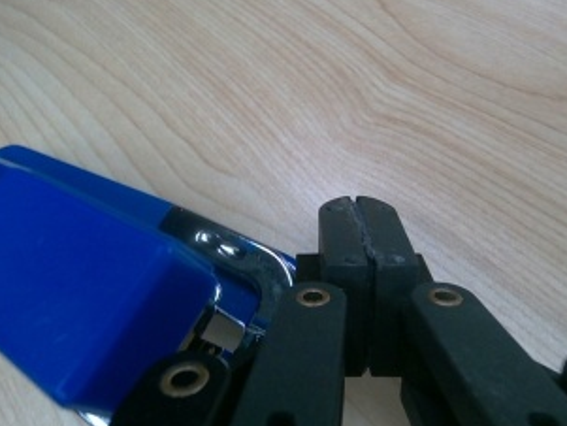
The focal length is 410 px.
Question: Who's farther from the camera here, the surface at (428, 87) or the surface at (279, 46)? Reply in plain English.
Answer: Looks like the surface at (279, 46).

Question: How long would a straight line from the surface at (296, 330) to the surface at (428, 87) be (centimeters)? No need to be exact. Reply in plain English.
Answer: roughly 10 centimeters

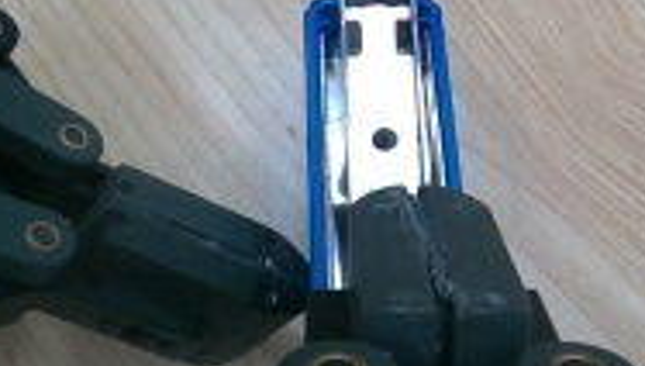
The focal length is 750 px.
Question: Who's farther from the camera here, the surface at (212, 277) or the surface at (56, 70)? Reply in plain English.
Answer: Looks like the surface at (56, 70).

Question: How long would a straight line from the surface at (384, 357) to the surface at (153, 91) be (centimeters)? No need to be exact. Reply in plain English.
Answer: roughly 12 centimeters

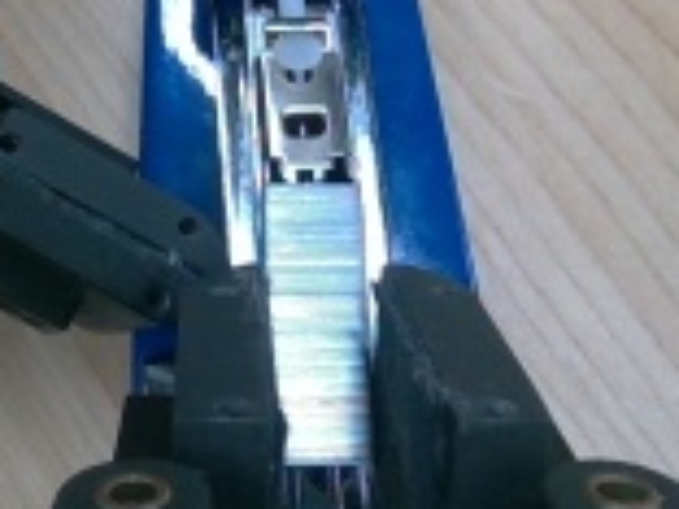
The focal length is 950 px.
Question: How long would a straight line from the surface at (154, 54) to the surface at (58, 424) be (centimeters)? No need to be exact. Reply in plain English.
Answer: roughly 7 centimeters

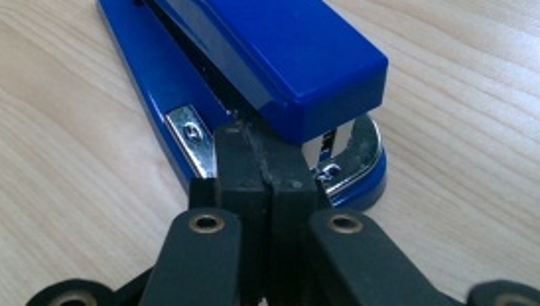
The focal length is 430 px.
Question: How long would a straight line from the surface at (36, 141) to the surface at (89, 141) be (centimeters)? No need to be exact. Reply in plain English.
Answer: roughly 2 centimeters

